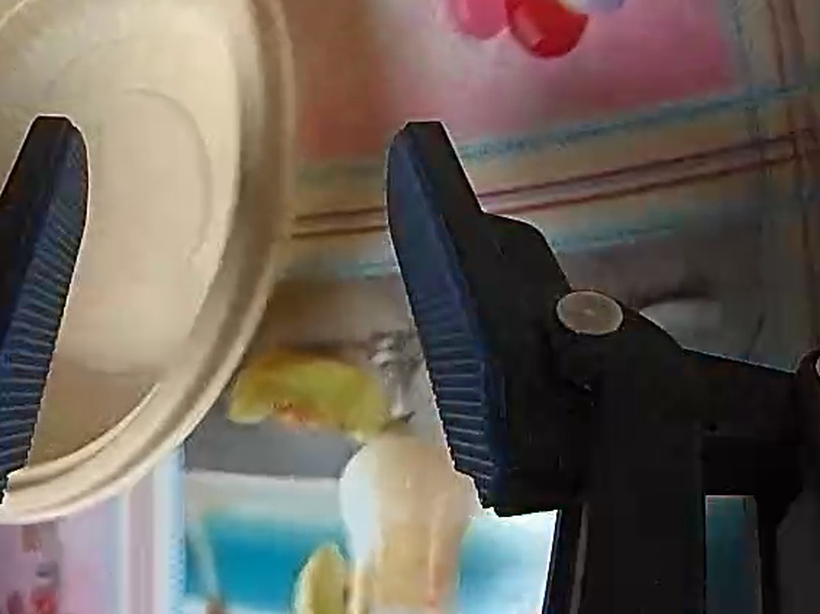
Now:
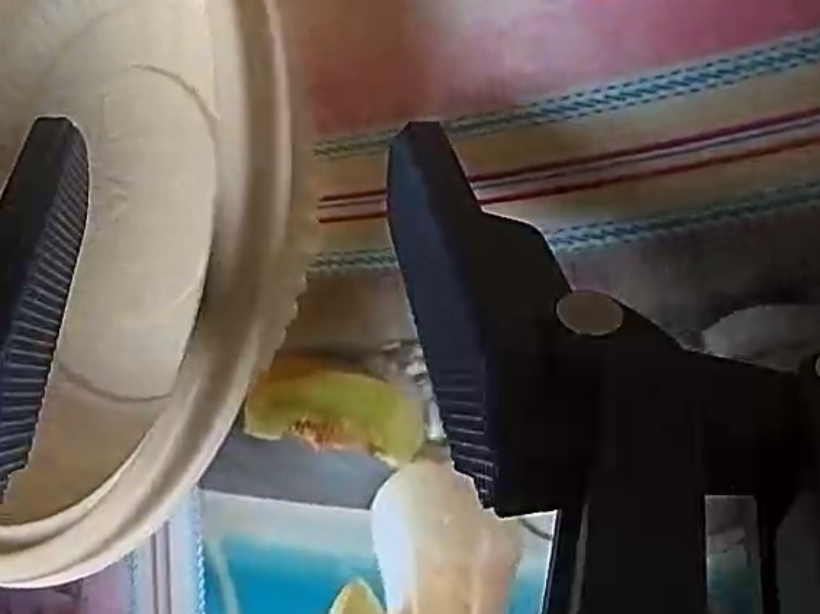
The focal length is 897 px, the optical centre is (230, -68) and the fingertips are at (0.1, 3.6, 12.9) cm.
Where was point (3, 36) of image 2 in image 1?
[7, 64]
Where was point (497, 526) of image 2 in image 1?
[457, 491]
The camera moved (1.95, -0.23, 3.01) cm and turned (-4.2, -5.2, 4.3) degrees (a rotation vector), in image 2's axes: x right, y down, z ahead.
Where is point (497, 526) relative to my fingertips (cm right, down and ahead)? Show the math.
In image 1: (457, 491)
Lens distortion: too large to triangulate
Depth ≈ 11.0 cm
Right of the camera ≈ 4.1 cm
Down from the camera ≈ 9.0 cm
Offset = (right, down, depth) - fingertips = (4.1, 9.0, 11.0) - (0.1, 3.6, 12.9) = (4.0, 5.4, -1.9) cm
Between the fingers? no
